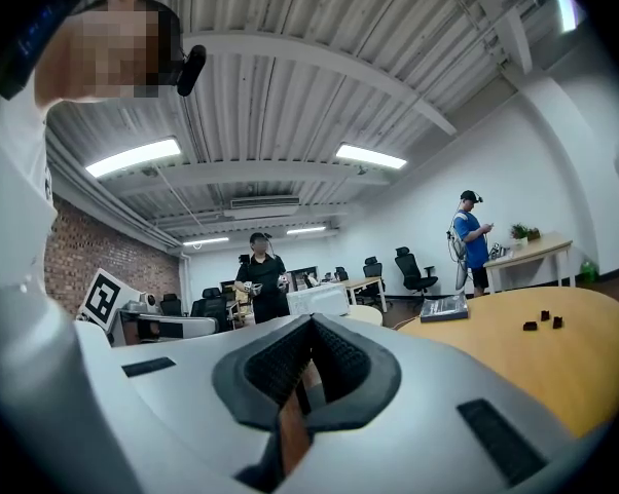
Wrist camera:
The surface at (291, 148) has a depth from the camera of 2.07 meters.
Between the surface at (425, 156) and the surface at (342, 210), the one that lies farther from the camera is the surface at (342, 210).
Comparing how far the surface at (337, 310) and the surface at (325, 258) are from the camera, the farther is the surface at (325, 258).
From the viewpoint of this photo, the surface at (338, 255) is 5.75 meters away.
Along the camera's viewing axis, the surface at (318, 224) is 5.43 meters out.
